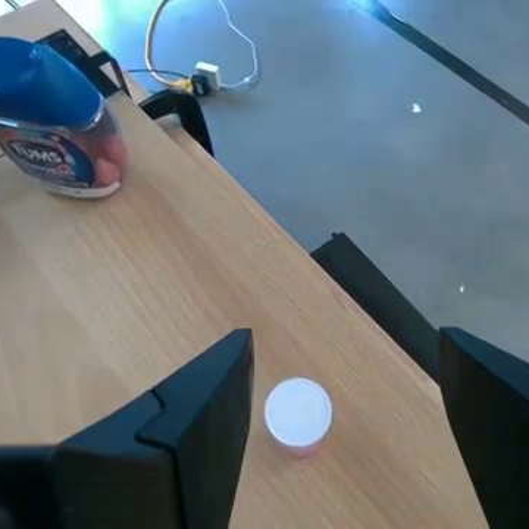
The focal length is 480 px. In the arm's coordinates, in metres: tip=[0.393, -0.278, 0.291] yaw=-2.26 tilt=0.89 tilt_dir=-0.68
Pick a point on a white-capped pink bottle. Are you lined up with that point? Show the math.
White-capped pink bottle: at (299, 415)
Spot straight below the gripper: (331, 453)
Offset right in the picture ≈ -0.014 m
Offset up in the picture ≈ 0.004 m
Picture right, in the arm's axes = (cos(yaw), sin(yaw)) = (cos(-2.26), sin(-2.26)) = (-0.636, -0.772)
Picture up, in the arm's axes = (-sin(yaw), cos(yaw)) = (0.772, -0.636)
Move = offset right × picture right + offset up × picture up = -0.014 × (-0.636, -0.772) + 0.004 × (0.772, -0.636) = (0.012, 0.008) m
New position = tip + move = (0.393, -0.278) + (0.012, 0.008) = (0.405, -0.270) m
Distance to move = √(0.012² + 0.008²) = 0.014 m
Lined up (within 0.02 m)? 0.014 < 0.02, so yes
